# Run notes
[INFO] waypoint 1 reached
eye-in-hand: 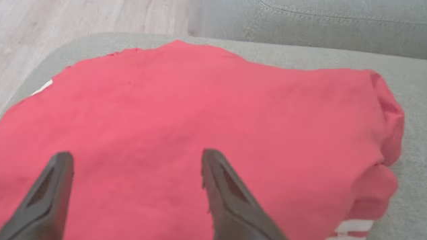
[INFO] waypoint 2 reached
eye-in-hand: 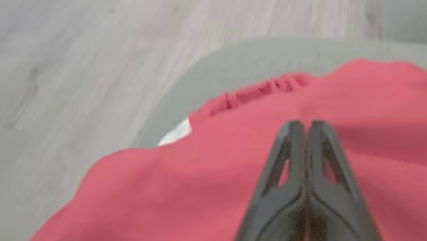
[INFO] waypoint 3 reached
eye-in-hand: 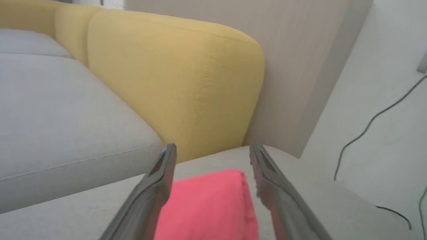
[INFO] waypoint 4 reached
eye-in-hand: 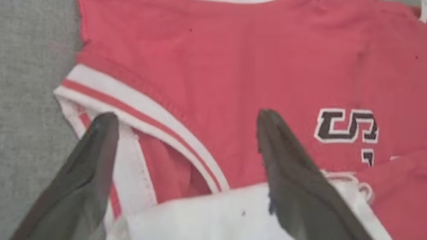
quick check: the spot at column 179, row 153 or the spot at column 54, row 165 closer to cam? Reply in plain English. The spot at column 54, row 165 is in front.
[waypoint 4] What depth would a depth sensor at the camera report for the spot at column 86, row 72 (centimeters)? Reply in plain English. It's roughly 14.7 centimetres from the lens.
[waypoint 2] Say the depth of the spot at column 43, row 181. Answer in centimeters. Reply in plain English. About 79.0 centimetres.
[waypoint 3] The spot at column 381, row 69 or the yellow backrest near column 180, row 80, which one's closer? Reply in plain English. the yellow backrest near column 180, row 80
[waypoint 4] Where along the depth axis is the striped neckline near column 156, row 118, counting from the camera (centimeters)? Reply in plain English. It's 16.1 centimetres away.
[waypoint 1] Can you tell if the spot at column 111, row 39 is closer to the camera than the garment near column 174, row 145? No.
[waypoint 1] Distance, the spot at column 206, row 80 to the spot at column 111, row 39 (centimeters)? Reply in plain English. Approximately 21.0 centimetres.
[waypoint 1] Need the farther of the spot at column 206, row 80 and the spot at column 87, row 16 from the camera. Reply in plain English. The spot at column 87, row 16 is deeper.
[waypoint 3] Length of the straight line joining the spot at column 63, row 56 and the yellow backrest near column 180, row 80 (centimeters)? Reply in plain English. Around 110.9 centimetres, point to point.
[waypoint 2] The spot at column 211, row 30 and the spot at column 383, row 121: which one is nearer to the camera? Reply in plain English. Looks like the spot at column 383, row 121.
